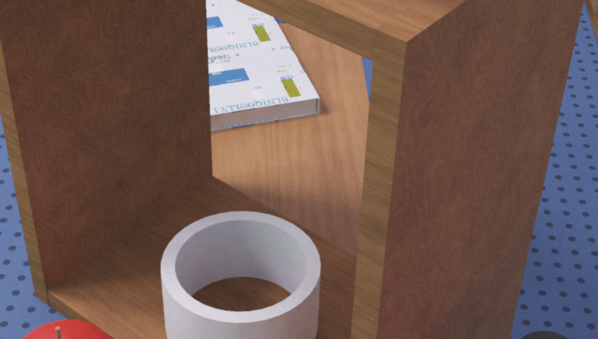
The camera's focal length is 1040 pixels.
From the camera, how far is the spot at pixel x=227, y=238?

Roughly 25.0 inches.

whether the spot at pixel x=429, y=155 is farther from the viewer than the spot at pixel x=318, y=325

No.

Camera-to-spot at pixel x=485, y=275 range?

Its depth is about 20.9 inches.

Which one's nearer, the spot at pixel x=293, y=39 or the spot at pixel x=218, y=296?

The closer one is the spot at pixel x=218, y=296.

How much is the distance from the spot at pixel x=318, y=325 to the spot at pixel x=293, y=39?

Straight line: 13.8 inches.

